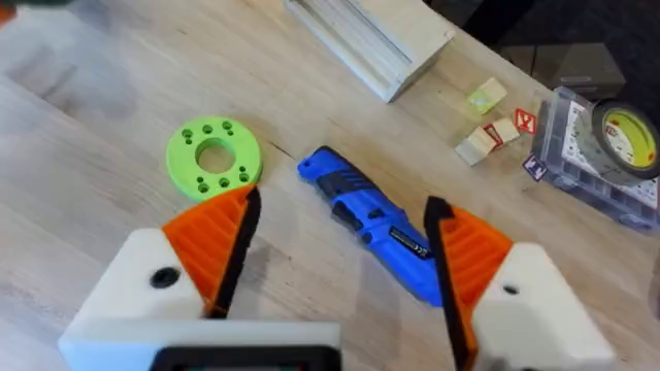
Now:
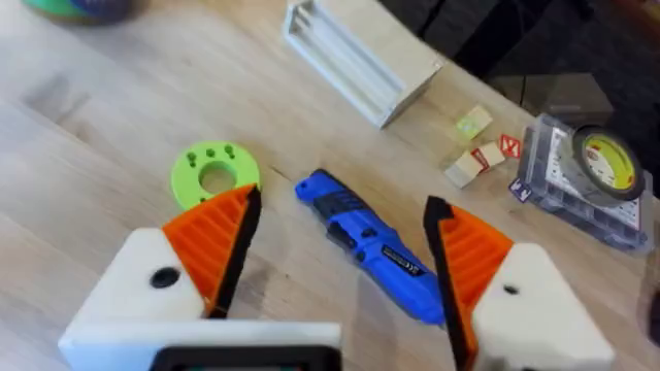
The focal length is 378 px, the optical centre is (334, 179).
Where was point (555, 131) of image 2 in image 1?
[573, 105]
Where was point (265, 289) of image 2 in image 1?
[267, 271]
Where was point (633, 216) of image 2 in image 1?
[651, 195]
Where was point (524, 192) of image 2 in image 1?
[539, 170]
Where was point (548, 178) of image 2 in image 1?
[564, 155]
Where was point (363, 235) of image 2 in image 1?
[370, 216]
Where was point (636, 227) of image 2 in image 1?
[654, 206]
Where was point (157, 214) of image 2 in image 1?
[152, 194]
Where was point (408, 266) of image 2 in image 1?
[417, 248]
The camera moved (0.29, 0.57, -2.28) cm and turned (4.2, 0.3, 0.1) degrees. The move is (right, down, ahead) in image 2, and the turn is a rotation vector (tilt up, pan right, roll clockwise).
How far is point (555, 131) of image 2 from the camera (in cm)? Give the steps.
Match in image 1: (573, 105)
Lens distortion: small
Corrected for the turn = (573, 105) rotated by (-4.2, -0.3, -0.1) degrees = (567, 133)
Parallax in x = 567 - 555 = 12 px
Pixels from centre = 567 - 334 = 233 px
Depth = (focal length * move right - pixels from centre * move ahead) / parallax = (378 * 0.29 - 233 * (-2.28)) / 12 = (109.62 - (-531.24)) / 12 = 640.86 / 12 = 53.4 cm
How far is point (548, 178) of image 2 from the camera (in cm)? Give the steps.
Match in image 1: (564, 155)
Lens distortion: small
Corrected for the turn = (564, 155) rotated by (-4.2, -0.3, -0.1) degrees = (561, 182)
Parallax in x = 561 - 548 = 13 px
Pixels from centre = 561 - 334 = 227 px
Depth = (focal length * move right - pixels from centre * move ahead) / parallax = (378 * 0.29 - 227 * (-2.28)) / 13 = (109.62 - (-517.56)) / 13 = 627.18 / 13 = 48.2 cm
